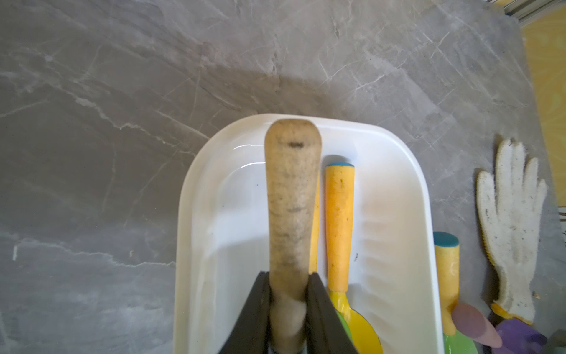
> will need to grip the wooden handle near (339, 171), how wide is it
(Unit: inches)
Maybe 0.9 in.
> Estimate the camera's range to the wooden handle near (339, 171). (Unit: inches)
It's roughly 6.6 in from the lens.
